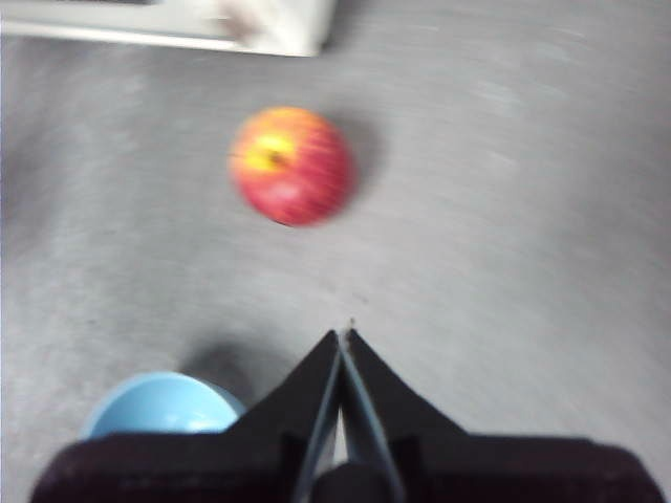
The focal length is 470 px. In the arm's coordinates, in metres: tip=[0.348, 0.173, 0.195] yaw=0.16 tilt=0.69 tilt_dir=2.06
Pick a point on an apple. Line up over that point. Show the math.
Apple: pixel (290, 165)
Going straight down, the gripper lands at: (413, 366)
Error right in the picture ≈ -0.062 m
Error up in the picture ≈ 0.113 m
Picture right, in the arm's axes = (cos(yaw), sin(yaw)) = (cos(0.16), sin(0.16)) = (0.987, 0.159)
Picture up, in the arm's axes = (-sin(yaw), cos(yaw)) = (-0.159, 0.987)
Move = error right × picture right + error up × picture up = -0.062 × (0.987, 0.159) + 0.113 × (-0.159, 0.987) = (-0.079, 0.102) m
Goal = tip + move = (0.348, 0.173) + (-0.079, 0.102) = (0.269, 0.275) m
Length of the move = √((-0.079)² + 0.102²) = 0.129 m
Lined up before the move (within 0.02 m)? 0.129 ≥ 0.02, so no
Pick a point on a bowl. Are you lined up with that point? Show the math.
Bowl: pixel (160, 407)
Going straight down, the gripper lands at: (413, 366)
Error right in the picture ≈ -0.170 m
Error up in the picture ≈ -0.028 m
Picture right, in the arm's axes = (cos(yaw), sin(yaw)) = (cos(0.16), sin(0.16)) = (0.987, 0.159)
Picture up, in the arm's axes = (-sin(yaw), cos(yaw)) = (-0.159, 0.987)
Move = error right × picture right + error up × picture up = -0.170 × (0.987, 0.159) + (-0.028) × (-0.159, 0.987) = (-0.163, -0.055) m
Goal = tip + move = (0.348, 0.173) + (-0.163, -0.055) = (0.185, 0.118) m
Length of the move = √((-0.163)² + (-0.055)²) = 0.172 m
Lined up (within 0.02 m)? 0.172 ≥ 0.02, so no
